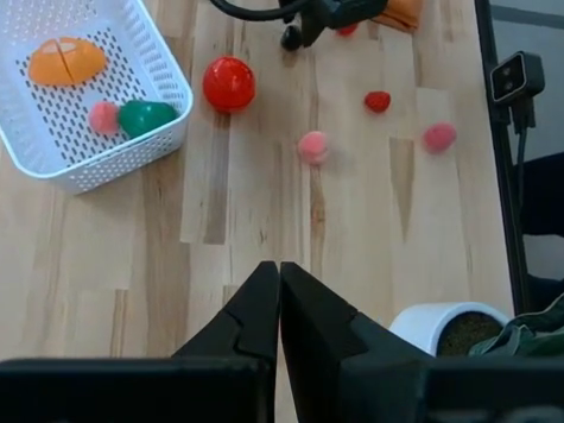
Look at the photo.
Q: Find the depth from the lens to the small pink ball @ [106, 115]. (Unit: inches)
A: About 14.0 in
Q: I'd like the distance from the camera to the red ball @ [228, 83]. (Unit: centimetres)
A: About 38.1 cm
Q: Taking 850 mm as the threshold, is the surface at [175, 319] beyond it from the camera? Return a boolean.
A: False
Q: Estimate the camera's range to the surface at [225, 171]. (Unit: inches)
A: About 15.7 in
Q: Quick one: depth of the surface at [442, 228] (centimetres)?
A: About 44.2 cm
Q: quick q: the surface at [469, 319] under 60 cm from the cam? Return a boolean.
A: True
